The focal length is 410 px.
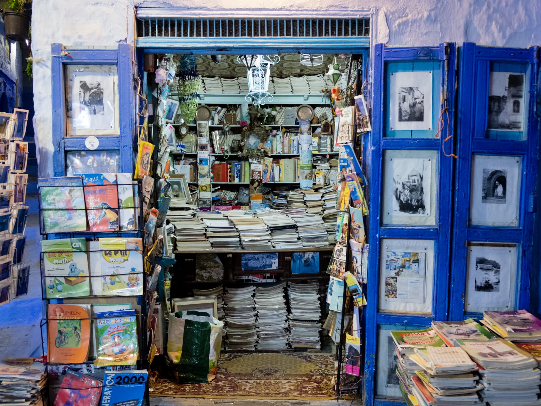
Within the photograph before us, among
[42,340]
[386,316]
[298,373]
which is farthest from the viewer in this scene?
[298,373]

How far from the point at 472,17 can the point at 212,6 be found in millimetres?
1682

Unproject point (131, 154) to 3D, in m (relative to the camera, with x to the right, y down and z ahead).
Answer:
(-0.89, -0.31, 2.64)

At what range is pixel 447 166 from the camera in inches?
106

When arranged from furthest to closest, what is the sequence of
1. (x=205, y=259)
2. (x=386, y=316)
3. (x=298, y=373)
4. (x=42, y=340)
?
(x=205, y=259) > (x=298, y=373) > (x=386, y=316) > (x=42, y=340)

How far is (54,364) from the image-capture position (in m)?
2.59

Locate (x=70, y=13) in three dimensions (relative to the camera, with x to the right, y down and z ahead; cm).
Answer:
(-127, -120, 259)

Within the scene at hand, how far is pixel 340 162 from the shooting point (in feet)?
9.89

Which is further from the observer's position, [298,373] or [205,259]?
[205,259]

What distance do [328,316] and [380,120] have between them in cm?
150

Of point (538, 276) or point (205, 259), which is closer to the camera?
point (538, 276)

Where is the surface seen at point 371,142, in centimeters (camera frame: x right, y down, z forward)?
(66, -40, 271)

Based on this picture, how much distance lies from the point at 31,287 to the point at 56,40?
415 centimetres

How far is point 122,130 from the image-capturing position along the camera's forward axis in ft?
8.65

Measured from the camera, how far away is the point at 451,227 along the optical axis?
2723mm

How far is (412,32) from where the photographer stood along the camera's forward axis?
2679mm

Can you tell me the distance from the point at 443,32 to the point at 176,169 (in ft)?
13.3

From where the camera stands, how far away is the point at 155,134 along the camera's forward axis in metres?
3.20

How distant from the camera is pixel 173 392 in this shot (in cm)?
306

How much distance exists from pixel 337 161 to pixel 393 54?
3.17 metres

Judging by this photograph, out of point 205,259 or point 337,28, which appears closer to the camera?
point 337,28

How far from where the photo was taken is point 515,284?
274 cm

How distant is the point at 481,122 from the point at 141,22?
2.30 m
